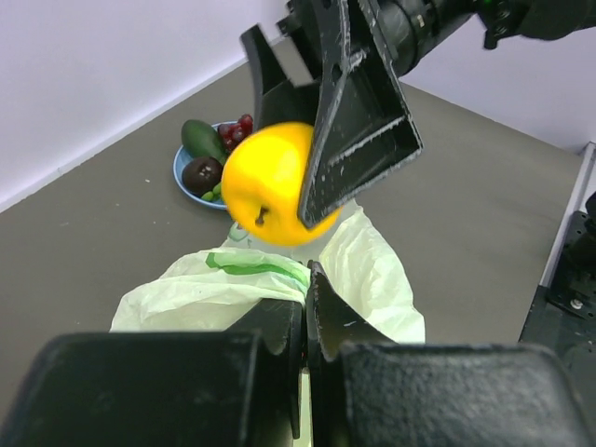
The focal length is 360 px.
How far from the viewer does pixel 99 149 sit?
63.7 cm

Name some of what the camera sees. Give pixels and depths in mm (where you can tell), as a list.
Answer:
- pale yellow-green bag (206, 290)
- green avocado-like fruit (203, 140): 575 mm
- citrus (271, 182): 198 mm
- small dark fruit (202, 173): 531 mm
- round blue plate (178, 167): 586 mm

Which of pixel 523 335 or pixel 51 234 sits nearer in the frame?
pixel 523 335

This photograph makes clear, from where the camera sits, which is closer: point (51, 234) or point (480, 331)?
point (480, 331)

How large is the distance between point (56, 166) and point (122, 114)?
14.6cm

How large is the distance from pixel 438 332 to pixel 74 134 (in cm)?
64.9

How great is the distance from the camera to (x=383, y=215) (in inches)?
22.76

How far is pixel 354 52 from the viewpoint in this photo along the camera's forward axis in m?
0.183

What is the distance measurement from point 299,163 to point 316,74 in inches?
3.70

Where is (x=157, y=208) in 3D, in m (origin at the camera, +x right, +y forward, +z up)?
(-0.226, 0.564, 0.025)

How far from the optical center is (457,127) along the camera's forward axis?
72.5 cm

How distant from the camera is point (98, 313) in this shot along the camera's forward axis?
0.459 m

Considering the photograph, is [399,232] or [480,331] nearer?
[480,331]

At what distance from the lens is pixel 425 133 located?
0.708 metres

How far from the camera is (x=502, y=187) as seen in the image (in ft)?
2.065

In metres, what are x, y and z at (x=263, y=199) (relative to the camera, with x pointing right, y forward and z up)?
(-0.022, 0.204, 0.014)

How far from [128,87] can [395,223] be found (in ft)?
1.726

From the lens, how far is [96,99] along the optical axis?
61.1 cm
